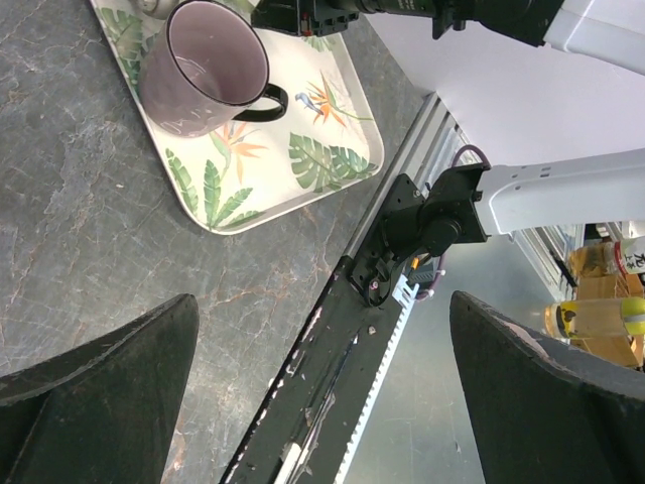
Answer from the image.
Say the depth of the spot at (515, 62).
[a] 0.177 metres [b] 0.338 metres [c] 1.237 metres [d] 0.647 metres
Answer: [d]
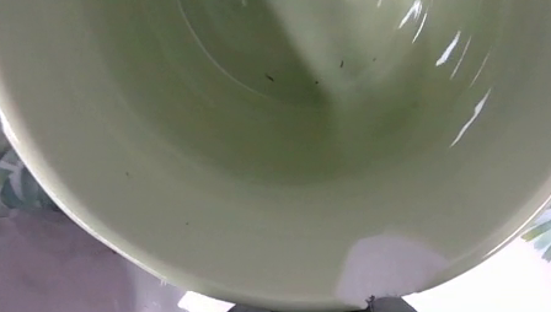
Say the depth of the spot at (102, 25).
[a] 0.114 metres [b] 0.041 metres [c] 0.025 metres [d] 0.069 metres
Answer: [a]
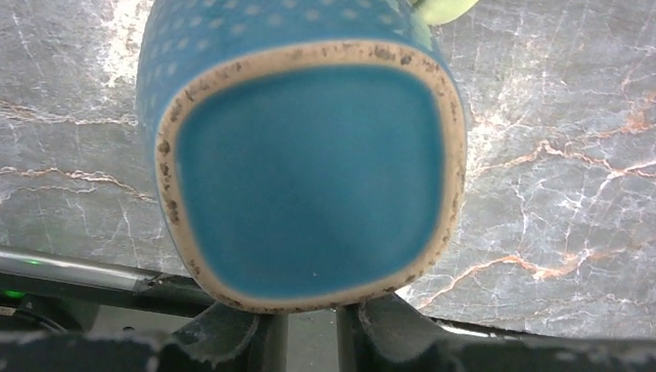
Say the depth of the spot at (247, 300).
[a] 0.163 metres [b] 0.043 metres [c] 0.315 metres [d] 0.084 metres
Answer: [d]
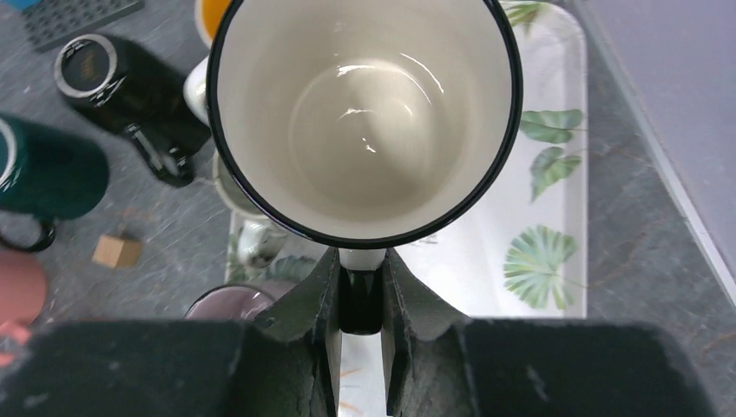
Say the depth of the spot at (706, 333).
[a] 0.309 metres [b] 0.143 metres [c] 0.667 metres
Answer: [a]
